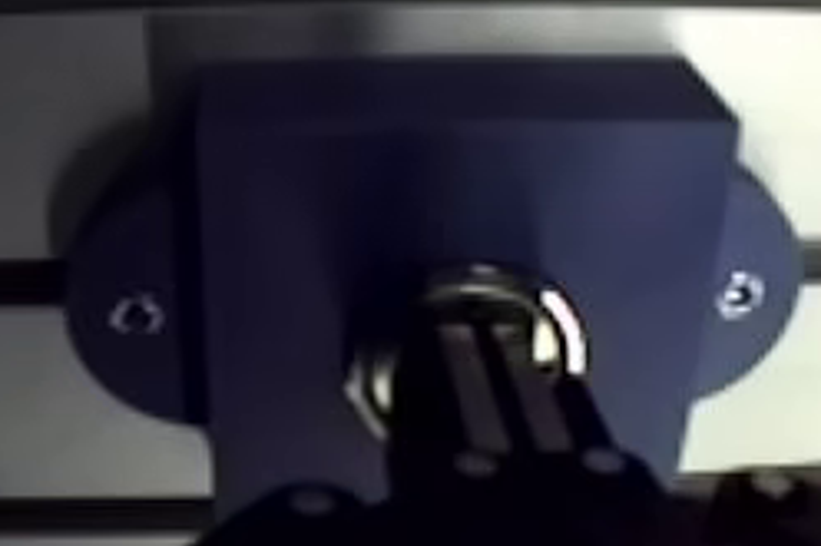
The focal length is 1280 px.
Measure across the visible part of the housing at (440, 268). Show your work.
Physical span ≈ 11.7 cm
Endpoints: (63, 303), (795, 237)
Span in pixels = √((795 − 63)² + (303 − 237)²) = 735 px
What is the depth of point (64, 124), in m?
0.19
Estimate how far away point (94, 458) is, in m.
0.22
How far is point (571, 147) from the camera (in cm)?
16.8
